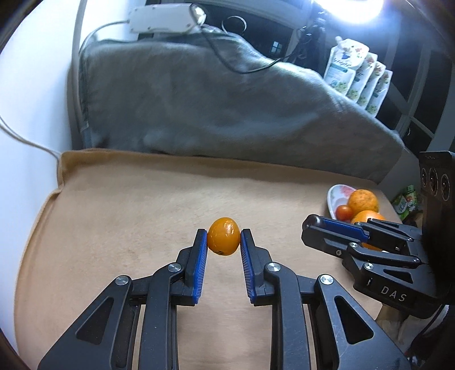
Could you tell me whether the small orange tomato at (223,236) would fit into a gap 4.4 centimeters wide? Answer yes or no.
Answer: yes
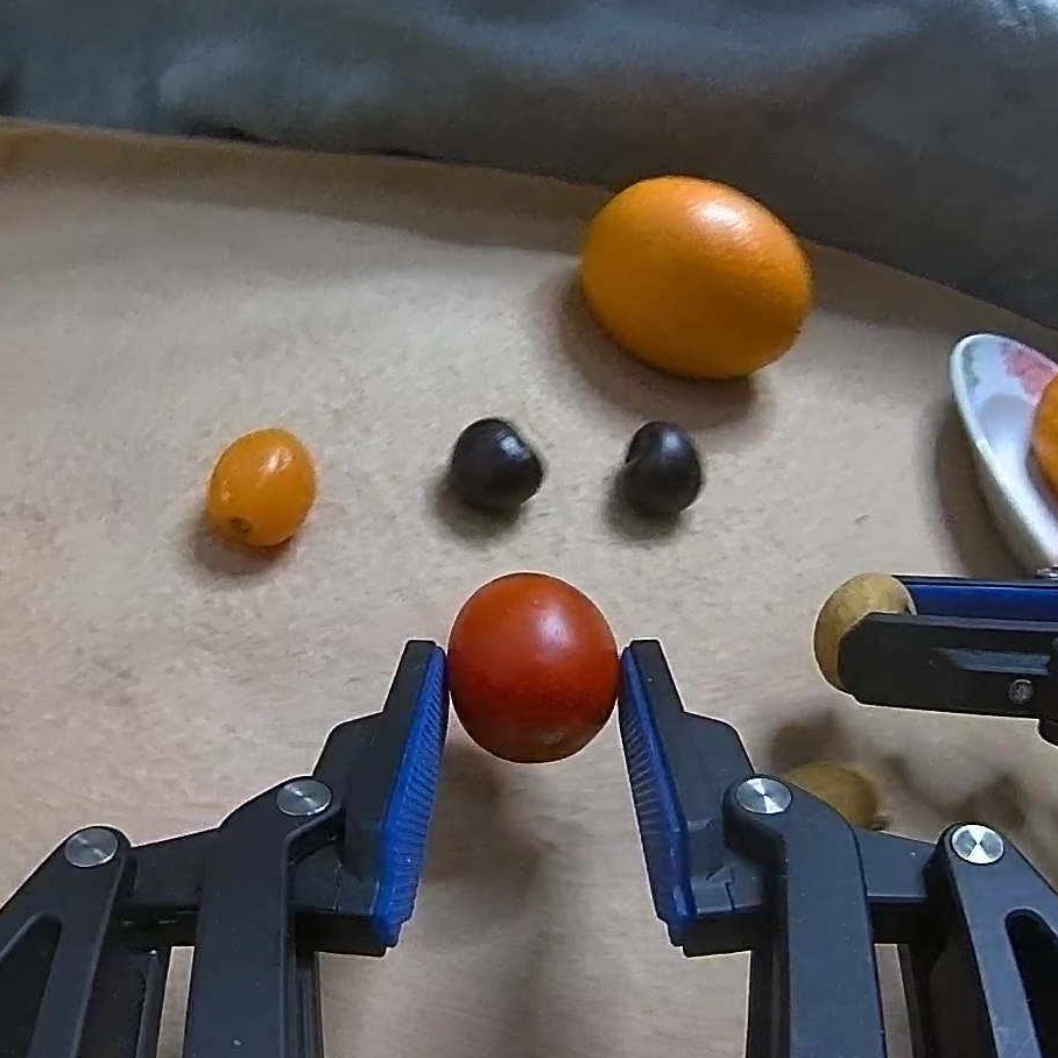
Could you tell me whether the red tomato would fit into a gap 4 centimeters wide? Answer yes or no.
Answer: yes
